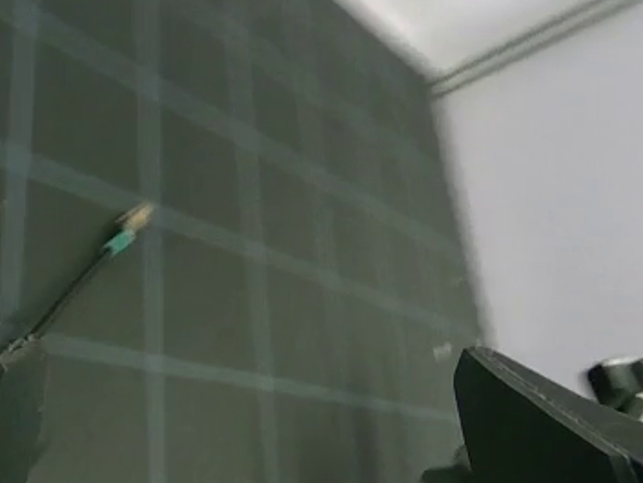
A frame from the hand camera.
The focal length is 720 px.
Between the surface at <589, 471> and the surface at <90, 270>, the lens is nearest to the surface at <589, 471>.
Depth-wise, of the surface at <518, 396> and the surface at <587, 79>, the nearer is the surface at <518, 396>.
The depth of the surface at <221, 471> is 456 mm.
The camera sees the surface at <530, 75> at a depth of 1051 mm.
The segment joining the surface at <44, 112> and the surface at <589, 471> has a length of 410 mm.
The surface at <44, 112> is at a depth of 431 mm.
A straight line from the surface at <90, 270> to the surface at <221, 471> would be 155 mm long.
